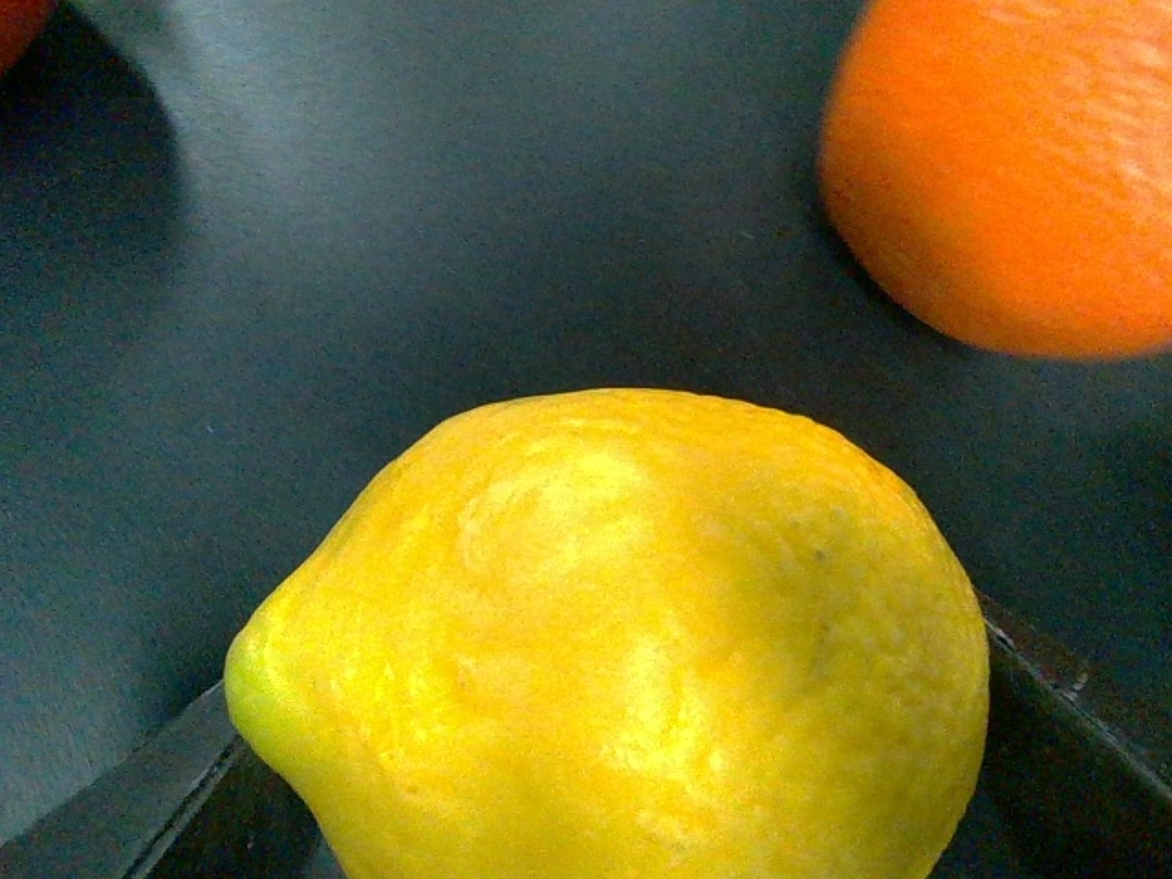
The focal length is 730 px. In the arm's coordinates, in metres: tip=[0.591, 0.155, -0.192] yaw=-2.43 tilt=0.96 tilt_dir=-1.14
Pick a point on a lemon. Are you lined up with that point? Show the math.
Lemon: pixel (619, 632)
Spot straight below the gripper: (643, 611)
Offset right in the picture ≈ -0.020 m
Offset up in the picture ≈ -0.008 m
Picture right, in the arm's axes = (cos(yaw), sin(yaw)) = (cos(-2.43), sin(-2.43)) = (-0.757, -0.653)
Picture up, in the arm's axes = (-sin(yaw), cos(yaw)) = (0.653, -0.757)
Move = offset right · picture right + offset up · picture up = -0.020 · (-0.757, -0.653) + (-0.008) · (0.653, -0.757) = (0.010, 0.019) m
Target = tip + move = (0.591, 0.155) + (0.010, 0.019) = (0.601, 0.174) m
Distance to move = √(0.010² + 0.019²) = 0.021 m
Lined up (within 0.02 m)? 0.021 ≥ 0.02, so no
